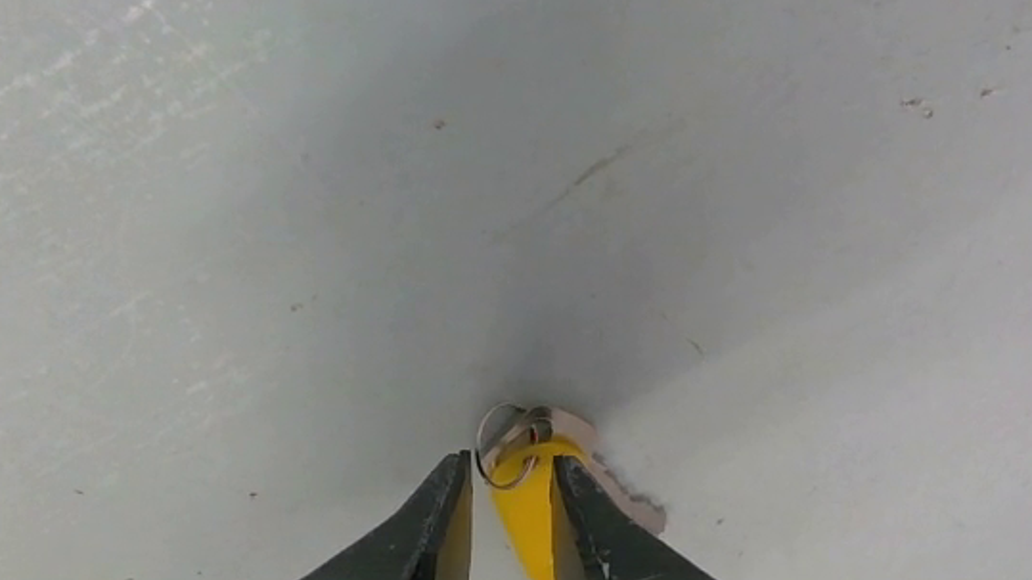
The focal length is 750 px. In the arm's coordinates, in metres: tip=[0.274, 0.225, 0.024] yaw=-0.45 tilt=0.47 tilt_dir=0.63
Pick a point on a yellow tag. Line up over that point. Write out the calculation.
Yellow tag: pixel (527, 513)
Going straight down, the gripper lands at: (507, 461)
Error right in the image ~ 0.004 m
Error up in the image ~ -0.015 m
Image right, in the arm's axes = (cos(yaw), sin(yaw)) = (cos(-0.45), sin(-0.45)) = (0.900, -0.435)
Image up, in the arm's axes = (-sin(yaw), cos(yaw)) = (0.435, 0.900)
Move = error right * image right + error up * image up = 0.004 * (0.900, -0.435) + (-0.015) * (0.435, 0.900) = (-0.003, -0.015) m
Target = tip + move = (0.274, 0.225) + (-0.003, -0.015) = (0.271, 0.210) m
Distance to move = sqrt((-0.003)**2 + (-0.015)**2) = 0.015 m
Lined up before moving (within 0.02 m)? 0.015 < 0.02, so yes
